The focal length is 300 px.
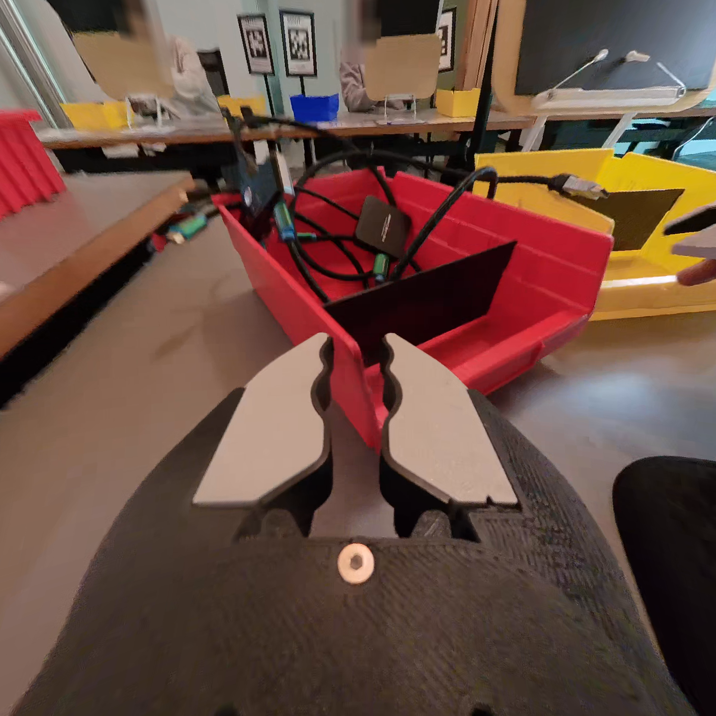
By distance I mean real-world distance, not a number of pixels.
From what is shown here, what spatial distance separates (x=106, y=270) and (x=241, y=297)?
19.0cm

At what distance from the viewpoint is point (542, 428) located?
218 mm

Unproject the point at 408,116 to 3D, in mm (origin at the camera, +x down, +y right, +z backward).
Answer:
(-1263, 267, -1573)

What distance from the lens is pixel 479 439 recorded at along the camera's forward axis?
0.255 ft

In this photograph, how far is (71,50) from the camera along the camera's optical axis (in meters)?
3.195

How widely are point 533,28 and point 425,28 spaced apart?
128.2cm

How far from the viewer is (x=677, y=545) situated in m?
0.146

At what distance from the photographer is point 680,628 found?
12.9cm

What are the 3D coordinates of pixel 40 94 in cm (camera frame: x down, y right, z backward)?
(-298.0, -359.2, -340.2)

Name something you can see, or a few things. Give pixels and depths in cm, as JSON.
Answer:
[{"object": "flat black rectangular HDMI switch", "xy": [383, 226], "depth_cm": 34.1}, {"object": "grey tabletop", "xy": [155, 368], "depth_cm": 27.3}, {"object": "black divider panel", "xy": [426, 294], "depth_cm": 23.5}, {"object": "red plastic bin", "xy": [550, 271], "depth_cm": 24.6}]

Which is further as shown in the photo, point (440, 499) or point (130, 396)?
point (130, 396)

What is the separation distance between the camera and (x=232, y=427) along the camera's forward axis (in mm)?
80

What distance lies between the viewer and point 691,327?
29.7 cm

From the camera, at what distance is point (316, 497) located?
7.4 cm

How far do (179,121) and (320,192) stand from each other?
2.100 m

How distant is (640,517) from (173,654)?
219mm

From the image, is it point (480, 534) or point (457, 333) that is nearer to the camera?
point (480, 534)

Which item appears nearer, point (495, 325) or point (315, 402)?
point (315, 402)
